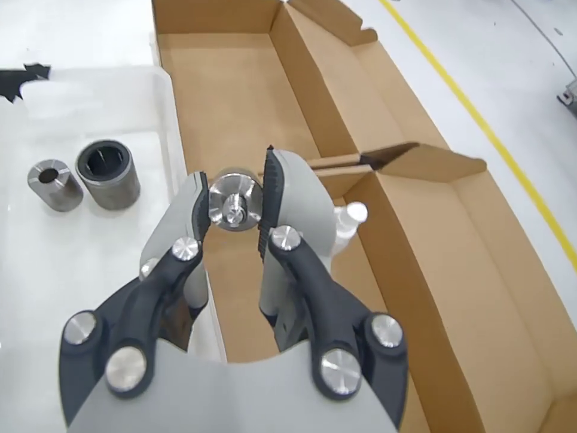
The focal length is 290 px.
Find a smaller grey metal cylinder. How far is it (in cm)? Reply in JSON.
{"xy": [55, 183], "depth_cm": 27.6}
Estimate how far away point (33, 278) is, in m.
0.278
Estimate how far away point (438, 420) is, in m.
0.264
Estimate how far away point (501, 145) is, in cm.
157.1
